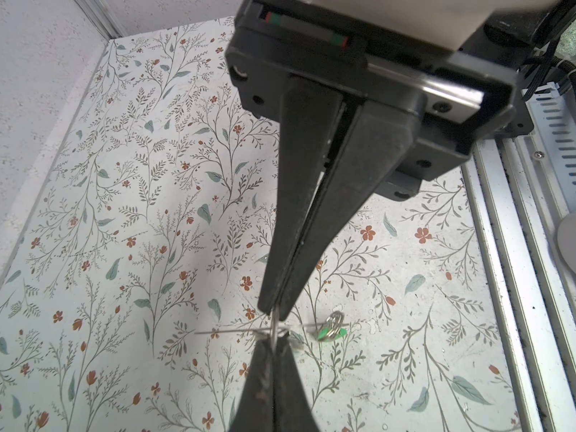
Along the camera's viewing axis, pixel (x=449, y=23) is 7.0cm out.
Along the camera's viewing axis, pixel (x=513, y=139) is 33.3cm out.
Along the camera's viewing axis, pixel (x=59, y=275) is 36.2cm out.
Along the camera's viewing axis, pixel (x=219, y=39) is 50.7cm out.
Along the camera's viewing axis, pixel (x=462, y=71) is 8.2cm out.
Along the camera's viewing axis, pixel (x=527, y=246) is 29.3cm out.
